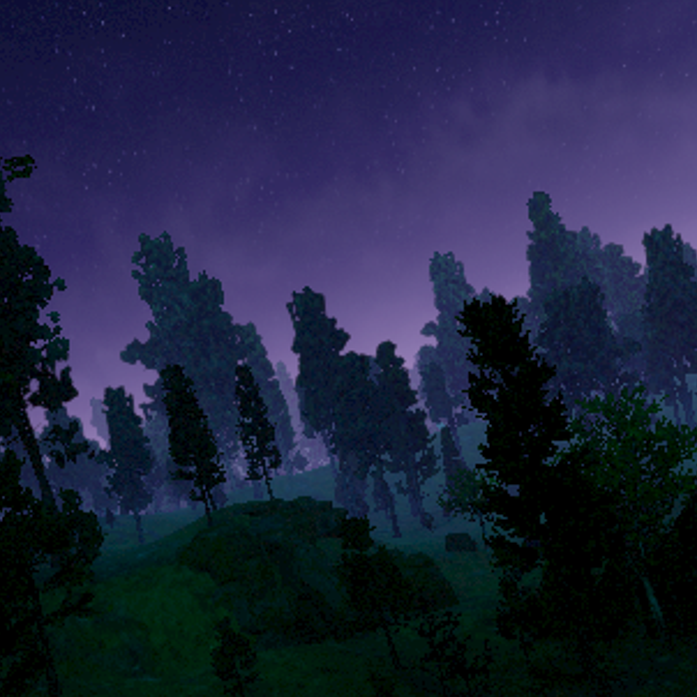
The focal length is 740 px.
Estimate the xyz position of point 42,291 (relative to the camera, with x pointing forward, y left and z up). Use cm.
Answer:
(7587, 3088, 507)

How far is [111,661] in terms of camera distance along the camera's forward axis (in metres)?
53.3

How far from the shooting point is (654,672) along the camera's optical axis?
42633 mm

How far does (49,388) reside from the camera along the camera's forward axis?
7358cm

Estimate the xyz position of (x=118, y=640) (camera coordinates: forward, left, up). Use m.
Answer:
(55.38, 18.50, -23.48)

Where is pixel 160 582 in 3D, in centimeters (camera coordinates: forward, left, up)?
(6080, 1635, -2041)

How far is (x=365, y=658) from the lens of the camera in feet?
172

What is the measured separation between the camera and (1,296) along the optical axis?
76.7m

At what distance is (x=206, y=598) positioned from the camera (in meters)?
59.4

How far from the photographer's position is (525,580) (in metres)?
71.4

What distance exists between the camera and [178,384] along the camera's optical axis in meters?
72.5

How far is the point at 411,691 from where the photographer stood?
47.0 m
